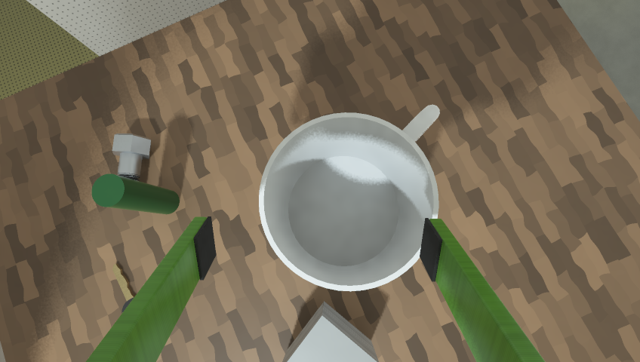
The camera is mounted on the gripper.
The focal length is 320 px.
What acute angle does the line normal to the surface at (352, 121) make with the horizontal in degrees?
0

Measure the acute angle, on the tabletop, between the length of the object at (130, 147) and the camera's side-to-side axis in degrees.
88

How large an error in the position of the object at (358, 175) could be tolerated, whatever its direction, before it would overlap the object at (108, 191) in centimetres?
8.4

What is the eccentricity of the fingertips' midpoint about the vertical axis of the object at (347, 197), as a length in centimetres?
2.5

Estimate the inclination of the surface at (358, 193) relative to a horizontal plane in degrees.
0

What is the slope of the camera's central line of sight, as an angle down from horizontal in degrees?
80

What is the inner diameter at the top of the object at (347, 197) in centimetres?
9.1

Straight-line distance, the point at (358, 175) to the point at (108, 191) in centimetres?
17.0

